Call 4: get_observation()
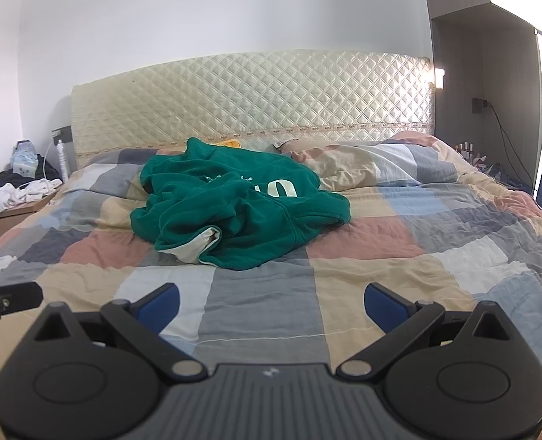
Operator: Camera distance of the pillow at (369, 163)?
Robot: ~82.5 cm.
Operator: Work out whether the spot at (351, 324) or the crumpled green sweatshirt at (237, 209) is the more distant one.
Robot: The crumpled green sweatshirt at (237, 209).
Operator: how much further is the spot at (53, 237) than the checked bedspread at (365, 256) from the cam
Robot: ~13.6 cm.
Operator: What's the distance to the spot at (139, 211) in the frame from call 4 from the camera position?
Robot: ~65.5 cm.
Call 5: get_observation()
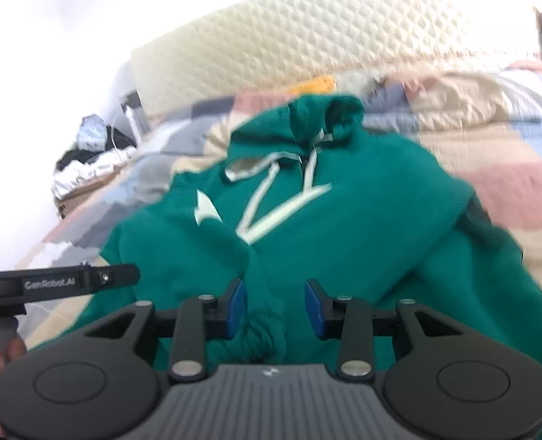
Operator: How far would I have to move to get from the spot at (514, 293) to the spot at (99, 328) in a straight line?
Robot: ~25.0 cm.
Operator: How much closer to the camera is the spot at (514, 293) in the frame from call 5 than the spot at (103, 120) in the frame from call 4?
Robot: 98.3 cm.
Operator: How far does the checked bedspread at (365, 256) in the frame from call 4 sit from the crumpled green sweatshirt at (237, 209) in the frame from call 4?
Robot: ~25.3 cm.
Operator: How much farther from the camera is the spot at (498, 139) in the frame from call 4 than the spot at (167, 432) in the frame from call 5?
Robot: 113.4 cm.
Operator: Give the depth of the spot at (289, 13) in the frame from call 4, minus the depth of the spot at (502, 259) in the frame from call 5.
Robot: 93.0 cm.
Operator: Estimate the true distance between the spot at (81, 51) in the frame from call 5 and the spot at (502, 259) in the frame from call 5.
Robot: ~186.5 cm.
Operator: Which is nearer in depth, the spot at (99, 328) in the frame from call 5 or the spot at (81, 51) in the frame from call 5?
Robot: The spot at (99, 328) in the frame from call 5.
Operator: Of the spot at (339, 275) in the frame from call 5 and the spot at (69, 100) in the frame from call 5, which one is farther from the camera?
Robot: The spot at (69, 100) in the frame from call 5.
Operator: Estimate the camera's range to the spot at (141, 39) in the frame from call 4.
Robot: ~110.6 cm.
